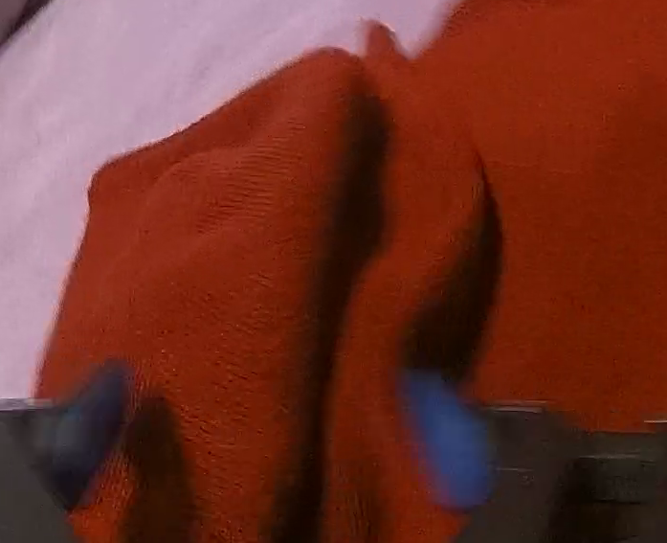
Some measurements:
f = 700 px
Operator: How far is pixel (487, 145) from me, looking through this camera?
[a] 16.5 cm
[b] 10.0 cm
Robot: a
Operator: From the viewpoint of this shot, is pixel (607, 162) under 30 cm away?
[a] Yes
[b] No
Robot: a
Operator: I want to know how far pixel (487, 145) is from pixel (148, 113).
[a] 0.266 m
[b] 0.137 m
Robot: a
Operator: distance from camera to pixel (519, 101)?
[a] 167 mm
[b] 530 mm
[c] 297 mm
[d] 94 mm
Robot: a
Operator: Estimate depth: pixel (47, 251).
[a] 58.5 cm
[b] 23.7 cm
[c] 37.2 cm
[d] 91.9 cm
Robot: c
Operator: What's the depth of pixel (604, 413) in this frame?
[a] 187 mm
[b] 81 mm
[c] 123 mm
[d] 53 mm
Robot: c
